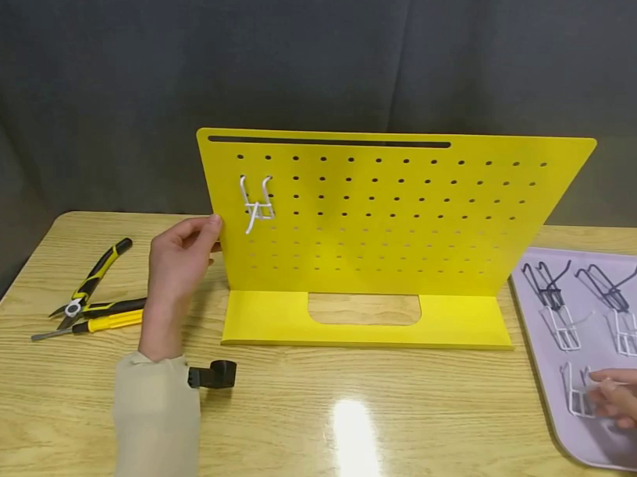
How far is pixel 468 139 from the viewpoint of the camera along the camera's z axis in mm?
350

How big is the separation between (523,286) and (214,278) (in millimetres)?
422

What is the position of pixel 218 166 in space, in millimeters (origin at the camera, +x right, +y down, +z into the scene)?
(-96, -76, 369)

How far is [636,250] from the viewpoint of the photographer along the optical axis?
603 mm

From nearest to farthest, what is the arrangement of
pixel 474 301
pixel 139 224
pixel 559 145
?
1. pixel 559 145
2. pixel 474 301
3. pixel 139 224

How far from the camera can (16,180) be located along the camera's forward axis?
483 millimetres

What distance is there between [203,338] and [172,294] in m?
0.142

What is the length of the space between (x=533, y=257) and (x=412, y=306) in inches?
8.12

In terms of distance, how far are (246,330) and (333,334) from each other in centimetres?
10.7

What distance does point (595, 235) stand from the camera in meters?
0.621

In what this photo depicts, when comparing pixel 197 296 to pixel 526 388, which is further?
pixel 197 296

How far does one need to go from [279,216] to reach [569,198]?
454 millimetres

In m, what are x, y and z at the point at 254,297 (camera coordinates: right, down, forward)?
(-0.084, 0.086, 0.519)

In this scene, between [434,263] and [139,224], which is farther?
[139,224]

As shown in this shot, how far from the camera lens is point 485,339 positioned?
1.619 feet

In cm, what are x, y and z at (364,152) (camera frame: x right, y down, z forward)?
(4.3, -8.8, 36.2)

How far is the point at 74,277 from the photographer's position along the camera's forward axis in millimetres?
535

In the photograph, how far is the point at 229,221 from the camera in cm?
42.7

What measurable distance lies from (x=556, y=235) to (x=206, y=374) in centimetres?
55.9

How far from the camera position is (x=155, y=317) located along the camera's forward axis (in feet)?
1.176

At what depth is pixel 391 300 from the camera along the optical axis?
0.528 meters

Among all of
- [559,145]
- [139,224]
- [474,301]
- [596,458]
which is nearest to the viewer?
[559,145]

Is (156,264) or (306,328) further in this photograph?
(306,328)
